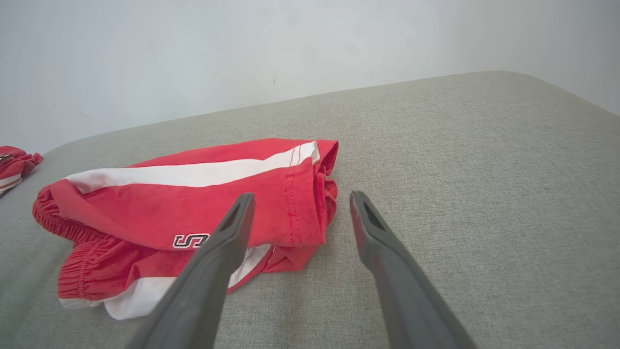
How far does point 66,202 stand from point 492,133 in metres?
0.421

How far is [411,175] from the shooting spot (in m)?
0.220

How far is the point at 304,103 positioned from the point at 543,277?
1.193 ft

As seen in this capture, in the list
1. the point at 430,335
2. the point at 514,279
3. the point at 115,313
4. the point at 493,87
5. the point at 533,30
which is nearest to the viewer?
the point at 430,335

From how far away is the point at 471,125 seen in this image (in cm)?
26.2

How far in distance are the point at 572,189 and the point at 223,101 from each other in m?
0.672

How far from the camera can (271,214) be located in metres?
0.148

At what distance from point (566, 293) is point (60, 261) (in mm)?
419

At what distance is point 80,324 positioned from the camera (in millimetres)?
181

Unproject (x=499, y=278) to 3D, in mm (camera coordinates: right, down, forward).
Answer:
(123, 56, 150)

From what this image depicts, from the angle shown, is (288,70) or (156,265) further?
(288,70)

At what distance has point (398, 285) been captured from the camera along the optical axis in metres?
0.067

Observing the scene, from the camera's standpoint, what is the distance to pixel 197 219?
16.9 centimetres

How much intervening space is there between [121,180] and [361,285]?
0.230 metres

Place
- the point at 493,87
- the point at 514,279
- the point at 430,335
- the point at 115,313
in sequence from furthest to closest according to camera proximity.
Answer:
1. the point at 493,87
2. the point at 115,313
3. the point at 514,279
4. the point at 430,335

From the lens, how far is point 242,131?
0.344 metres

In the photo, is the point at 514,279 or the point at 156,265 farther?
the point at 156,265

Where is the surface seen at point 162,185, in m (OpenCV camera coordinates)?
(-0.125, -0.006, 0.196)

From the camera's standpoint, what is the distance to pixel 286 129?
32.3cm

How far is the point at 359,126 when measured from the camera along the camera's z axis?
0.974 feet

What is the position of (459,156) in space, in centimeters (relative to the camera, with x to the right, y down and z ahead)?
(14.5, -3.6, 22.8)

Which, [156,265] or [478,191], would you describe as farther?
[478,191]

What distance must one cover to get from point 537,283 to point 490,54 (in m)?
0.591
